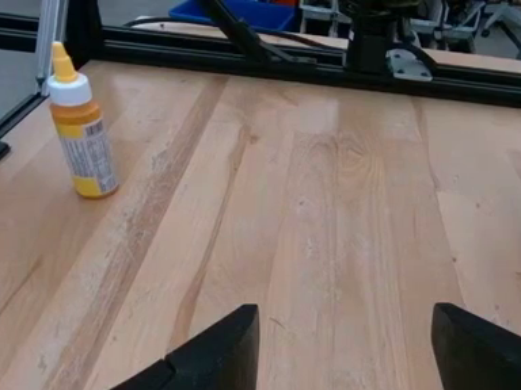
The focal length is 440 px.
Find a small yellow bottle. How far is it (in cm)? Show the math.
Position in the image: (75, 110)
Edges: (54, 44), (102, 196)
Size in pixels = sqrt((102 - 54)^2 + (196 - 44)^2) = 159 px
Actual size ≈ 11.6 cm
Depth = focal length * actual size / size in pixels = 440 * 11.6 / 159 = 32.1 cm
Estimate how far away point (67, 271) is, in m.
0.305
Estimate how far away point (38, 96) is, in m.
0.483
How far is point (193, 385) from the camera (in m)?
0.065
